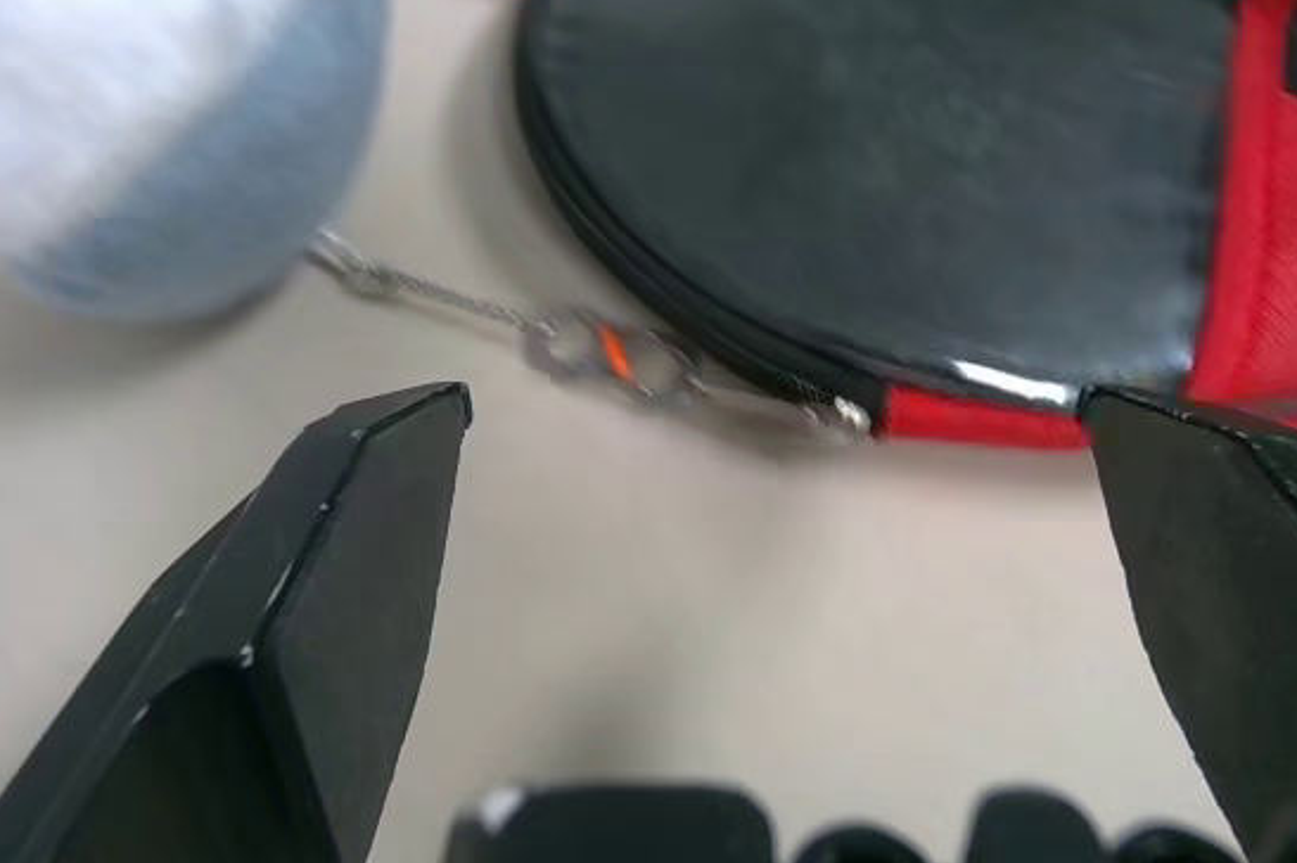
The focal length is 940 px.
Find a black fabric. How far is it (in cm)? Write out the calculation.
Location: (883, 69)
Edge pixels: (523, 42), (1220, 141)
Span in pixels = sqrt((1220 - 523)^2 + (141 - 42)^2) = 704 px
True span: about 14.4 cm
Distance from the camera = focal length * true span / span in pixels = 940 * 14.4 / 704 = 19.2 cm
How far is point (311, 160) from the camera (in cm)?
15.1
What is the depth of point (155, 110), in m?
0.131
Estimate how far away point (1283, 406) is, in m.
0.166
